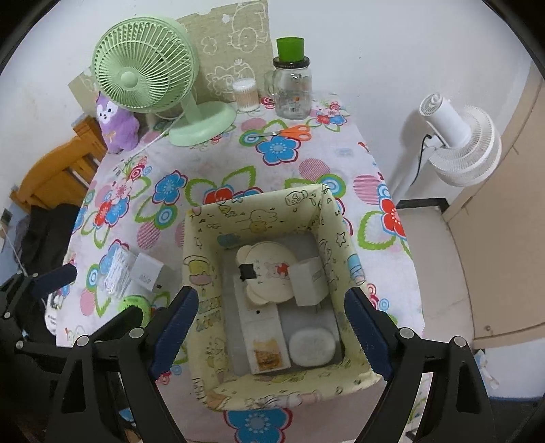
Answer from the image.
Q: Estimate how far the surface at (263, 82) lies from the surface at (223, 390) in the physical scene. (Unit: cm) Round it. Answer in a sentence.
A: The distance of the surface at (223, 390) from the surface at (263, 82) is about 62 centimeters.
Q: Range to the surface at (375, 234), in cm? Round it. Tell me briefly.
A: The depth of the surface at (375, 234) is 28 centimeters.
Q: For the surface at (204, 82) and the surface at (295, 356), whose distance to the camera is larger? Answer in a sentence.
A: Between the surface at (295, 356) and the surface at (204, 82), the one that lies farther from the camera is the surface at (204, 82).
Q: Work out whether the surface at (263, 82) or the surface at (321, 341) is the more distant one. Answer in a sentence.
A: Of the surface at (263, 82) and the surface at (321, 341), the camera is farther from the surface at (263, 82).
Q: How far is the surface at (187, 109) from me, looking through this camera, in cm? Round it. Answer in a sentence.
A: From where the picture was taken, the surface at (187, 109) is about 39 centimeters away.
Q: Please report the distance between the lens and the surface at (223, 390). (Unit: cm) Round it. Answer in a sentence.
A: The distance from the camera to the surface at (223, 390) is 15 centimeters.
